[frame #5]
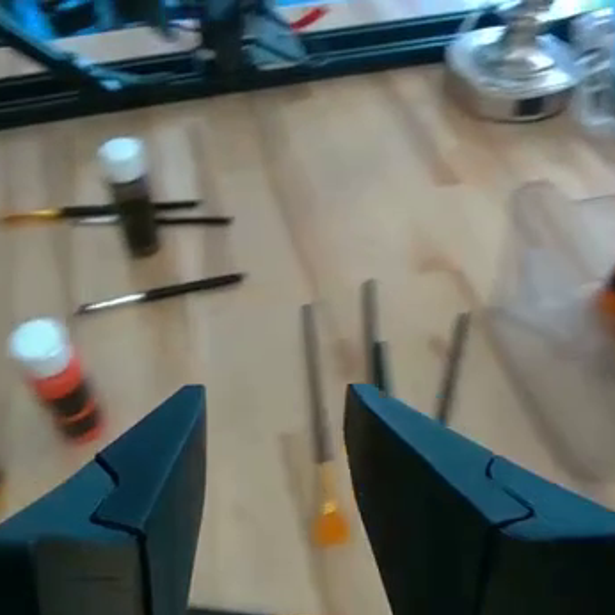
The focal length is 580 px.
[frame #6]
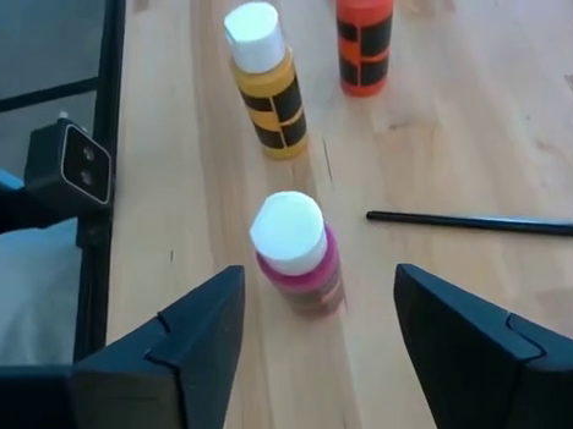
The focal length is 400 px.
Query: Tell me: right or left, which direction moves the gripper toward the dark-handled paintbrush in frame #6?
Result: Right.
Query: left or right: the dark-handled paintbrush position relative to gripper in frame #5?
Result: Left.
